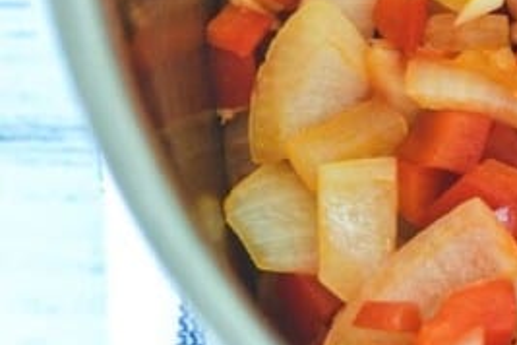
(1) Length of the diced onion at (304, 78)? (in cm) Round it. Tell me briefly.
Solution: It's about 2 cm long.
